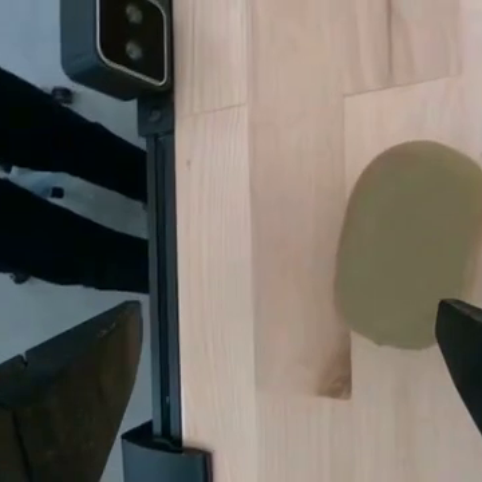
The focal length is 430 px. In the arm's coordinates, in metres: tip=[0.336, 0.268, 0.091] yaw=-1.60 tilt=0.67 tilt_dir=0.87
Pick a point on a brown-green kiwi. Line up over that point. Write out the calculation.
Brown-green kiwi: pixel (414, 248)
Where the gripper would land: (346, 303)
Error right in the picture ≈ 0.021 m
Error up in the picture ≈ 0.019 m
Picture right, in the arm's axes = (cos(yaw), sin(yaw)) = (cos(-1.60), sin(-1.60)) = (-0.029, -1.000)
Picture up, in the arm's axes = (-sin(yaw), cos(yaw)) = (1.000, -0.029)
Move = error right · picture right + error up · picture up = 0.021 · (-0.029, -1.000) + 0.019 · (1.000, -0.029) = (0.018, -0.022) m
New position = tip + move = (0.336, 0.268) + (0.018, -0.022) = (0.354, 0.246) m
Distance to move = √(0.018² + (-0.022)²) = 0.028 m
Lined up before moving (within 0.02 m)? 0.028 ≥ 0.02, so no
